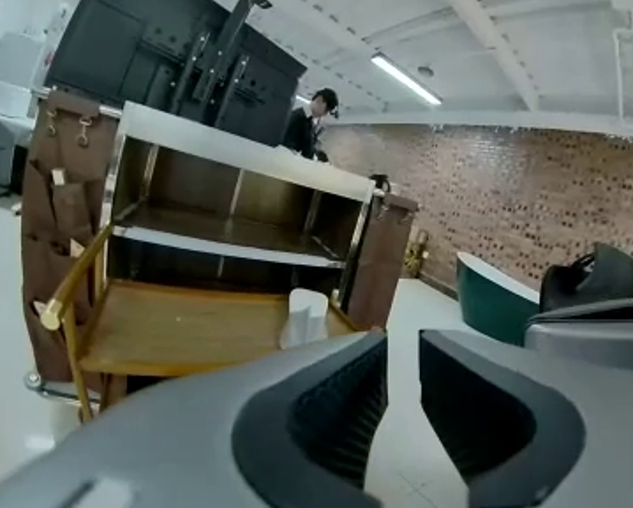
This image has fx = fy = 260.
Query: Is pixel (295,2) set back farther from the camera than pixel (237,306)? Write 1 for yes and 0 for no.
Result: 1
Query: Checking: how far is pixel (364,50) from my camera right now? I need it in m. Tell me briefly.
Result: Approximately 2.96 m.
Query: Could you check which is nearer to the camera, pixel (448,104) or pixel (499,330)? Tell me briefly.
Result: Pixel (499,330), I think.
